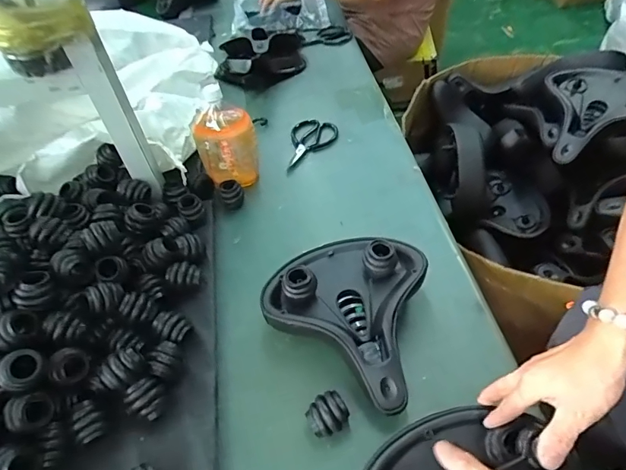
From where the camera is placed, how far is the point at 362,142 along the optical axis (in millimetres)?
935

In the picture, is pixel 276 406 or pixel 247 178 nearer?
pixel 276 406

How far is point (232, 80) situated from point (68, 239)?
653mm

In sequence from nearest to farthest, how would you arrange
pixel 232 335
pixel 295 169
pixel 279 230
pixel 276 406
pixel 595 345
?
pixel 595 345, pixel 276 406, pixel 232 335, pixel 279 230, pixel 295 169

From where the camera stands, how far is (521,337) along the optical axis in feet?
2.562

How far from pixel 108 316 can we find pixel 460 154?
0.770 m

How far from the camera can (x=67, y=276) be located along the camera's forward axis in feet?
1.912

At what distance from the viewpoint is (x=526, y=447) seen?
0.394 metres

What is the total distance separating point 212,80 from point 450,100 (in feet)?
2.029

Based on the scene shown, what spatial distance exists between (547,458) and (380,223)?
45.6cm

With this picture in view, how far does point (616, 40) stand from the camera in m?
1.988

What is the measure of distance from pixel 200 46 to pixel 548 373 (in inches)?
42.09

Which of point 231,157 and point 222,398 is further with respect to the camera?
point 231,157

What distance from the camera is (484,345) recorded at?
1.973 feet

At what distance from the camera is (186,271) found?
2.155ft

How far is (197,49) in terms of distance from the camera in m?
1.077

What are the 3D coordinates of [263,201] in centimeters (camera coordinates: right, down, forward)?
(-9.4, -6.4, 81.6)

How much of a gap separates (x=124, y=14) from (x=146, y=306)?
2.640 feet

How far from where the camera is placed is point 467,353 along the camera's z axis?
599 mm

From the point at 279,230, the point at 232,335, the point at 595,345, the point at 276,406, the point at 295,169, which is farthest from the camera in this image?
the point at 295,169

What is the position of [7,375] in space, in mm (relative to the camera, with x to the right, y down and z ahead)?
(-349, 160, 483)

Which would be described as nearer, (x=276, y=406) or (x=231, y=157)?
(x=276, y=406)

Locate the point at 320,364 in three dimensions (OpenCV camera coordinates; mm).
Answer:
(10, 185, 605)
